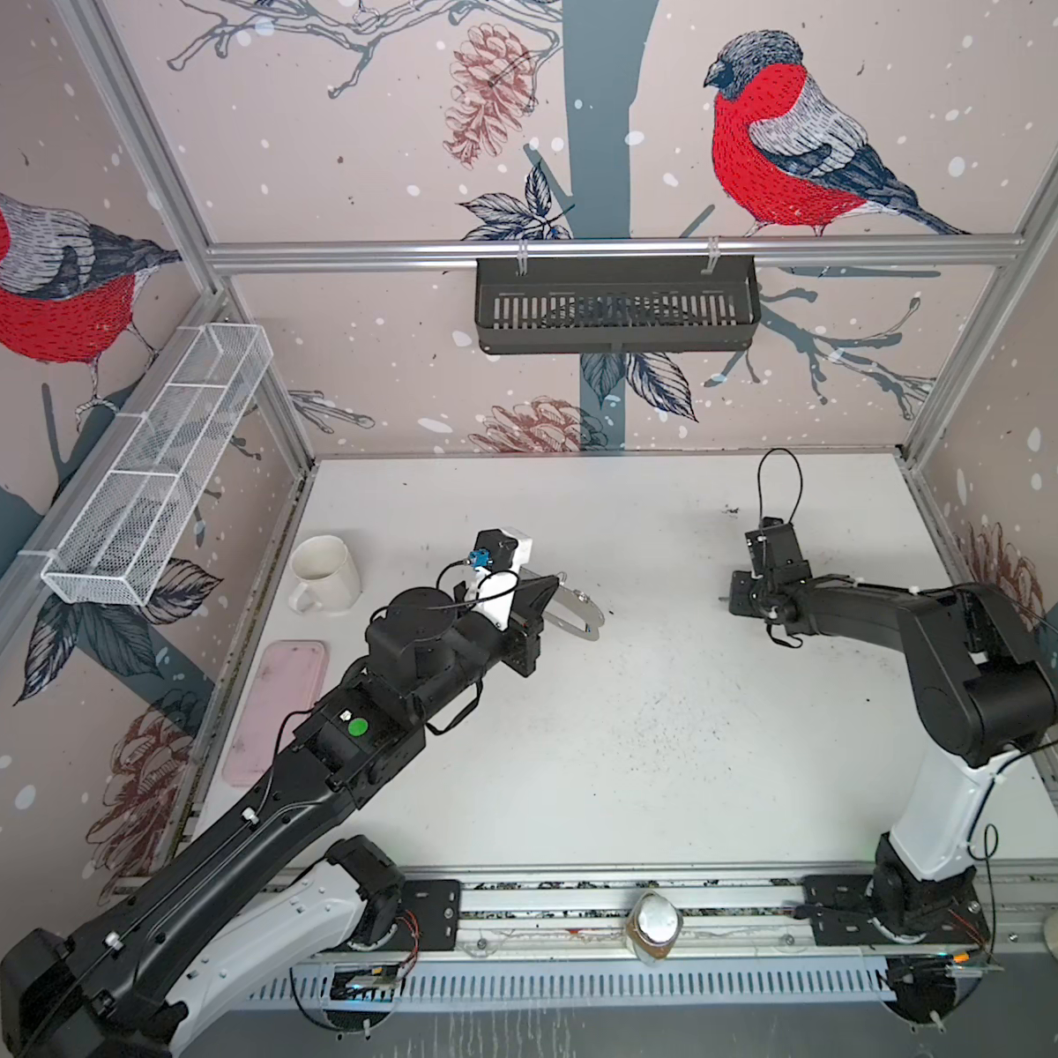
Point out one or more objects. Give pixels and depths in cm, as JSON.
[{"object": "white ceramic mug", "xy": [325, 573], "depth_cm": 95.8}, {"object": "white wire mesh basket", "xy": [167, 449], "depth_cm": 82.9}, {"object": "aluminium base rail", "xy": [504, 916], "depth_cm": 75.9}]
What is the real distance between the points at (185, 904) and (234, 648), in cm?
69.0
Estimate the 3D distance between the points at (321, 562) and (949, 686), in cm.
86.2
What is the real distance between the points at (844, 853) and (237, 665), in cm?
92.4
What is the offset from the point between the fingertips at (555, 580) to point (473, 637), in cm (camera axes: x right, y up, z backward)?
-7.3, -4.3, 10.0
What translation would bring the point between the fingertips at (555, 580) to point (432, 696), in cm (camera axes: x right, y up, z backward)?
-10.3, -8.6, 14.0
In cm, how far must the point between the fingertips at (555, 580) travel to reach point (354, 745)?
26.9
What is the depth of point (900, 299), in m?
1.04
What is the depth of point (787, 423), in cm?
124.6
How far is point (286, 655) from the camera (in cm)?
95.0
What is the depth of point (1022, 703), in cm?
51.0
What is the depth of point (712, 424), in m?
1.25
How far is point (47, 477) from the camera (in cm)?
71.3
